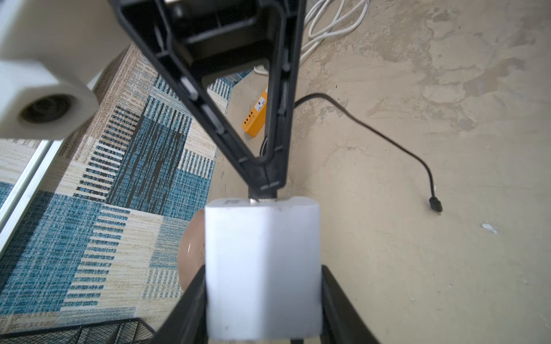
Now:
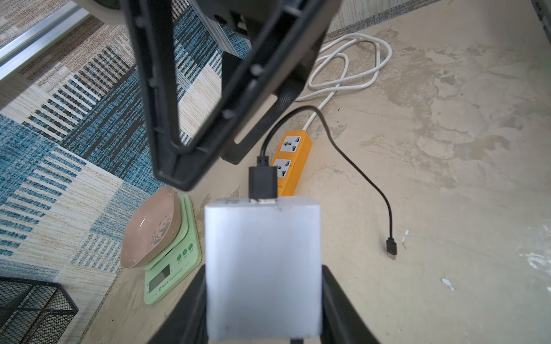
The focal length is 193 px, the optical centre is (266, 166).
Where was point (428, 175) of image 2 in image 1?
[443, 124]
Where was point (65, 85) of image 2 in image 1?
[94, 152]
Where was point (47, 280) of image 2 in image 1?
[129, 317]
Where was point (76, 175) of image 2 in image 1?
[125, 224]
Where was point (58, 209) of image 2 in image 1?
[119, 256]
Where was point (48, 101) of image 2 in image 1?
[86, 170]
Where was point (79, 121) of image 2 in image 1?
[114, 178]
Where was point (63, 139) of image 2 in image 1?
[106, 197]
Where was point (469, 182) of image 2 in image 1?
[488, 117]
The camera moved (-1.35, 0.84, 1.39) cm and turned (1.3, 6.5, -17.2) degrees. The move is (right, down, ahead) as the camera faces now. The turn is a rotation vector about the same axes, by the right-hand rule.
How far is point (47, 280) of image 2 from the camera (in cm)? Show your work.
Same point in image 1: (129, 317)
Lens distortion: small, but non-square pixels can throw off triangulation
Depth ≈ 40.9 cm
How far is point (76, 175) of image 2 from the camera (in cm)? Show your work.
Same point in image 1: (125, 224)
Lens distortion: small
Corrected for the turn = (125, 224) rotated by (-1.3, -6.5, 17.2) degrees = (74, 182)
Parallax in y = 182 − 175 = 7 px, too small to triangulate
Depth ≈ 43.9 cm
